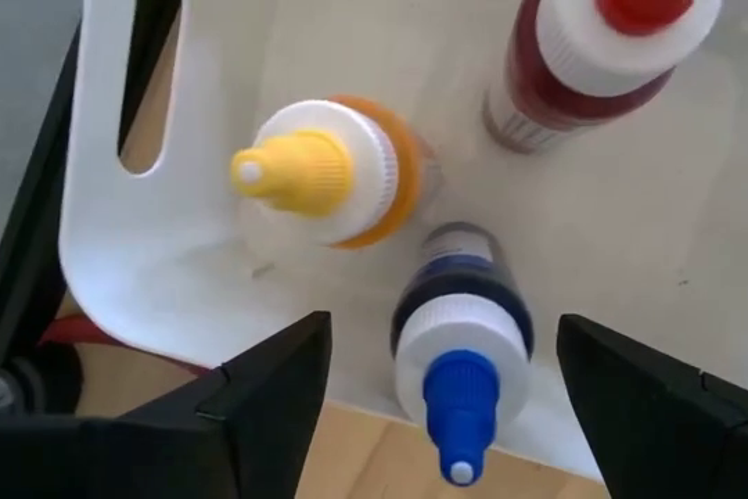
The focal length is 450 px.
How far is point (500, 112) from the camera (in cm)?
13.3
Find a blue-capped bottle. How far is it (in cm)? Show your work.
Location: (460, 320)
Edges: (394, 354), (531, 354)
Size in pixels = 531 - 394 = 137 px
Physical size ≈ 2.7 cm
Depth = focal length × physical size / size in pixels = 450 × 2.7 / 137 = 8.9 cm
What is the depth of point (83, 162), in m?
0.11
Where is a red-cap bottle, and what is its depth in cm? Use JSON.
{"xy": [596, 49], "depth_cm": 7.4}
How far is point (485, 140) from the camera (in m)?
0.17
